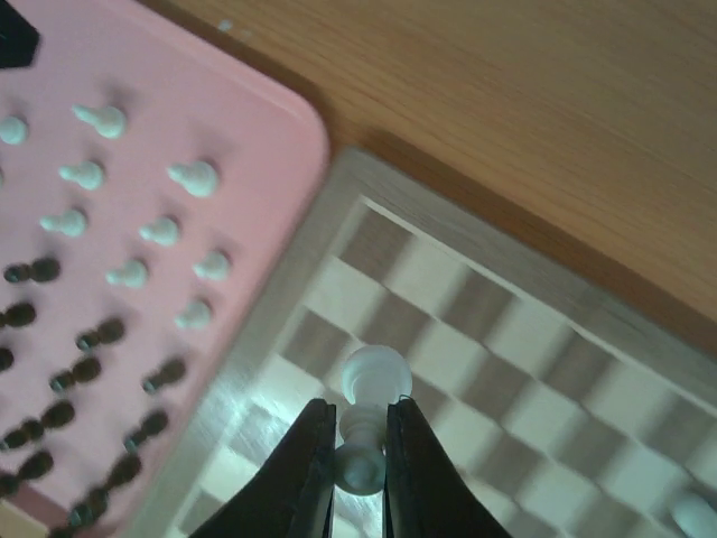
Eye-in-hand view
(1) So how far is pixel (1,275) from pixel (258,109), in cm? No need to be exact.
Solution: 19 cm.
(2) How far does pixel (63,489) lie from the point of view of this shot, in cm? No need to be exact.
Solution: 28 cm.
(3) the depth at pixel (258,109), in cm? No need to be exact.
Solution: 24 cm.
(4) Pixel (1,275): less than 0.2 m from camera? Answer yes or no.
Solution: No.
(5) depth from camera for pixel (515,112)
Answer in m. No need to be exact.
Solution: 0.23 m.
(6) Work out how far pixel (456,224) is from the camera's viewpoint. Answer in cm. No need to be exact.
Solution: 22 cm.
